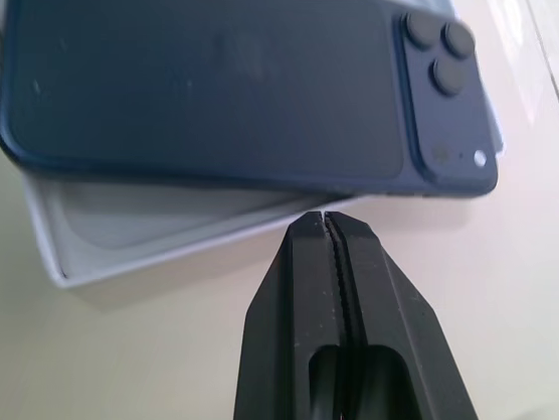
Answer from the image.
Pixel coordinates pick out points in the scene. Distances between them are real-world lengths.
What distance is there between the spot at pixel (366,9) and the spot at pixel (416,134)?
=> Roughly 49 millimetres in a straight line.
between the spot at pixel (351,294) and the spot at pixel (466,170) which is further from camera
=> the spot at pixel (466,170)
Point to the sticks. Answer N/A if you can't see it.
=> N/A
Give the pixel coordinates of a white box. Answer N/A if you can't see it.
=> (124,223)
